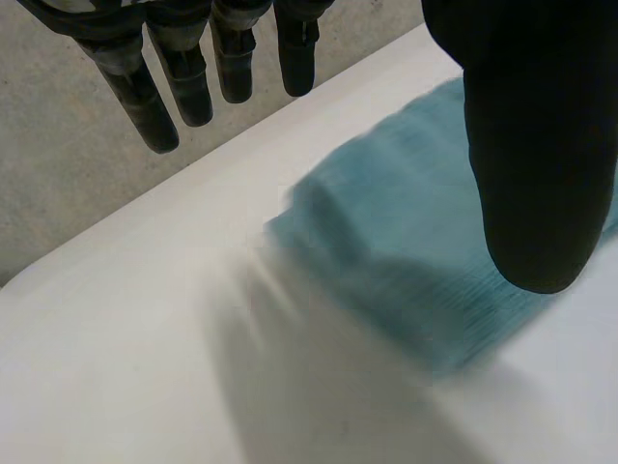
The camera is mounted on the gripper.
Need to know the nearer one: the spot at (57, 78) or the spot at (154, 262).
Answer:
The spot at (154, 262).
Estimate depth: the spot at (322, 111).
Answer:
22.0 in.
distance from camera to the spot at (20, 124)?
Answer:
20.7 in.
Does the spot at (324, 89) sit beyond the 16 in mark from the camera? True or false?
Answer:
True.
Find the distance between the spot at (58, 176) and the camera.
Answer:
22.3 in.
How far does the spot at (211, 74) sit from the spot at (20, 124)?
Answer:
11.0 in.
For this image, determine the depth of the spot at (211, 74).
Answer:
23.8 in.
